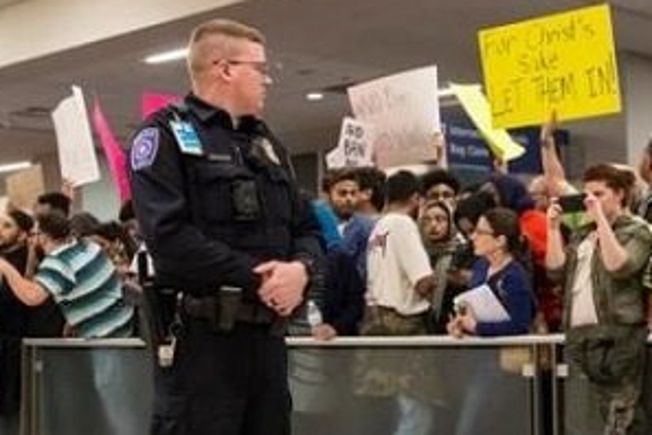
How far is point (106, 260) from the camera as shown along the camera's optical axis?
7.30 metres

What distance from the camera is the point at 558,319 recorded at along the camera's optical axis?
256 inches

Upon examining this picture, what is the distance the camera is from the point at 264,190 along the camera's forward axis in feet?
11.2

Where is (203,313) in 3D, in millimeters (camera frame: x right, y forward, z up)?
(-293, 3274, -228)

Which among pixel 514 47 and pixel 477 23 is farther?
pixel 477 23

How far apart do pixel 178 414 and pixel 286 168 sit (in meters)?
0.70

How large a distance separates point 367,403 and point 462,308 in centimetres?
62

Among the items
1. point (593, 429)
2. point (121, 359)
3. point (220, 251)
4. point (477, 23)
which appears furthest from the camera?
point (477, 23)

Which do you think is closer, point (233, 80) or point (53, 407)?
point (233, 80)

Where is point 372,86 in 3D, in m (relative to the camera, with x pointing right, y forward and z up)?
(0.25, 7.49, 0.70)

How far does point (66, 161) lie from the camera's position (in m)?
7.69

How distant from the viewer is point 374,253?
640cm

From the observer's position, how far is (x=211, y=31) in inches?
137

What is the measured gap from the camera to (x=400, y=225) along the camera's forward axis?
6.26m

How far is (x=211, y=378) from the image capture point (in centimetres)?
329

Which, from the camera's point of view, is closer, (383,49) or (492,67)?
(492,67)

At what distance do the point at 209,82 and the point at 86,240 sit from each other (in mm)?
4013

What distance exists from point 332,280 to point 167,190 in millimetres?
3283

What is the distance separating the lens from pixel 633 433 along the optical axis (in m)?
5.65

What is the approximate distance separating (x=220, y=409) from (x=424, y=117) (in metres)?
4.16

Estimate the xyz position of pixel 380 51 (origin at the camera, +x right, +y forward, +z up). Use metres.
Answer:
(0.55, 14.15, 1.68)

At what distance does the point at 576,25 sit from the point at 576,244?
3.40 feet

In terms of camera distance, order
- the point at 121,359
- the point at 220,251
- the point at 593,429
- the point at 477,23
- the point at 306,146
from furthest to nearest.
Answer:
the point at 306,146 > the point at 477,23 > the point at 121,359 > the point at 593,429 > the point at 220,251
